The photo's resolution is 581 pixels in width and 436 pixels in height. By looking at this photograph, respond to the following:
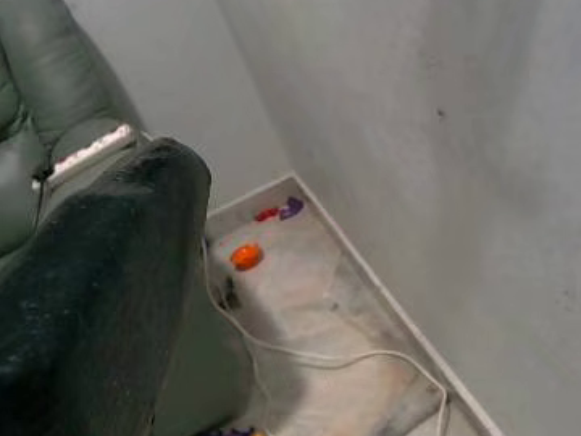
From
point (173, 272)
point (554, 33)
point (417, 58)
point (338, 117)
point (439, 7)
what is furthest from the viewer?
point (338, 117)

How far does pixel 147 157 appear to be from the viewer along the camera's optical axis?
9.5 cm

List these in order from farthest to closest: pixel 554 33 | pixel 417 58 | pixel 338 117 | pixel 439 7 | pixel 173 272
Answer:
pixel 338 117 > pixel 417 58 > pixel 439 7 > pixel 554 33 > pixel 173 272

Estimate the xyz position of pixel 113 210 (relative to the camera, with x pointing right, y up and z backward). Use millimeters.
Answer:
(-20, 1, -77)

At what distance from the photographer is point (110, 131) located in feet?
3.722

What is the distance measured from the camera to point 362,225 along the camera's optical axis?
1142mm

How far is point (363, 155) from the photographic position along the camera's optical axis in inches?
34.35

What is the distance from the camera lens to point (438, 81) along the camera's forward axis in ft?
1.683

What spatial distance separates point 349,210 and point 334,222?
24.6cm

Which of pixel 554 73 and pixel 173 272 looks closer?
pixel 173 272

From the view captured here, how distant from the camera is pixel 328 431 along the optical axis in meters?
1.099

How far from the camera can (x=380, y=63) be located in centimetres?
63.3

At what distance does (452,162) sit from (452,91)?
0.090 m

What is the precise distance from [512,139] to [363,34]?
0.845 feet

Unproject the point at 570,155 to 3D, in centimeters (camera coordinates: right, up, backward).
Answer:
(16.5, 3.6, -36.8)

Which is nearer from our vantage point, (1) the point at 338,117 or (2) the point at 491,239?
(2) the point at 491,239

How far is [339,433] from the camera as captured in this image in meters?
1.086

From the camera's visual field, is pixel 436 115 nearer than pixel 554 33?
No

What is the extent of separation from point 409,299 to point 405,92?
508 millimetres

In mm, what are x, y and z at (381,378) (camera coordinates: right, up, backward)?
(157, -273, -1141)

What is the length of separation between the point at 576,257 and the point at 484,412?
1.794 ft

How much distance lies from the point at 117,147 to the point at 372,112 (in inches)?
19.40

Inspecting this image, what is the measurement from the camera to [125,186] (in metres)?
0.084
